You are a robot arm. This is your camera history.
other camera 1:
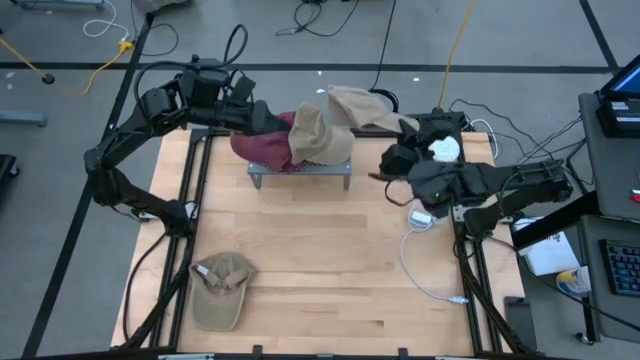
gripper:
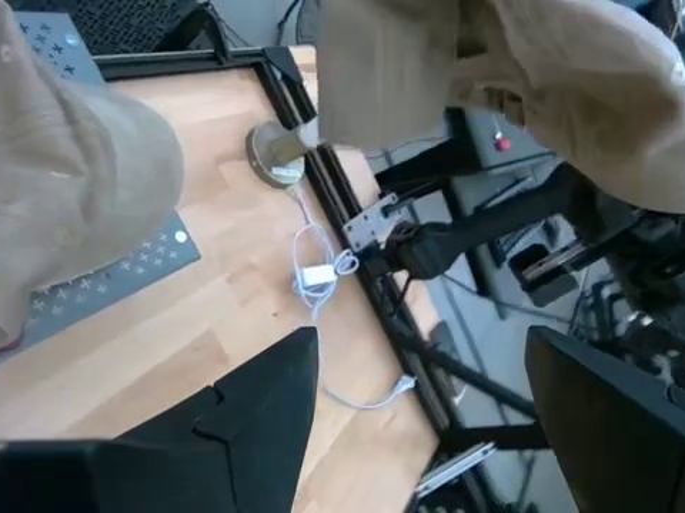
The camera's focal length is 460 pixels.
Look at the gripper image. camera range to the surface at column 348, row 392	0.70 m
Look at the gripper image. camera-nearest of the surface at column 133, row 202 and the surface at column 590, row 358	The surface at column 590, row 358
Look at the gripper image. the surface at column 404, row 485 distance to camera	0.74 m
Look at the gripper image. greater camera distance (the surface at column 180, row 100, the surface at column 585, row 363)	The surface at column 180, row 100
